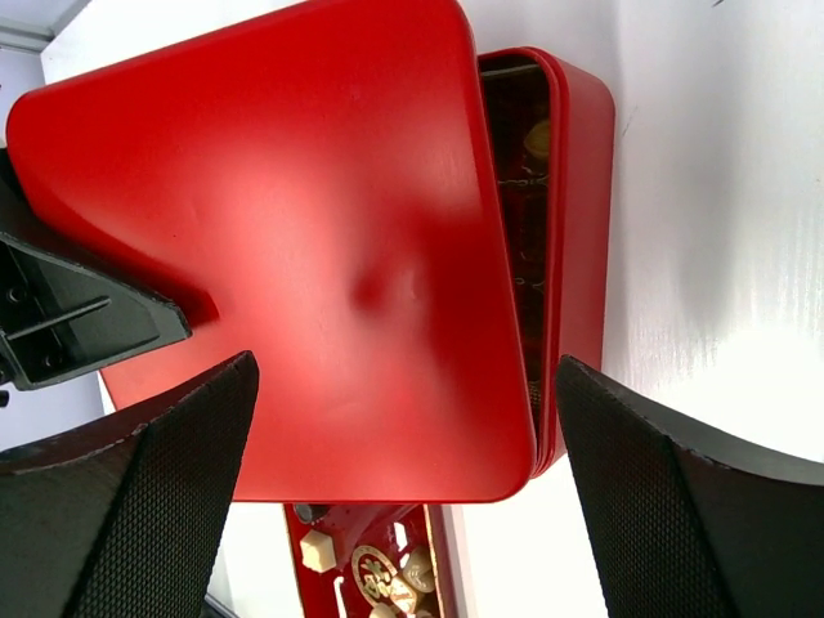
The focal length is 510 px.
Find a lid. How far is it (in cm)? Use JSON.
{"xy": [285, 168], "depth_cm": 16.6}
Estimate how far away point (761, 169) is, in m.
0.193
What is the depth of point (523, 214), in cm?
21.3
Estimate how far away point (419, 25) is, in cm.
14.5
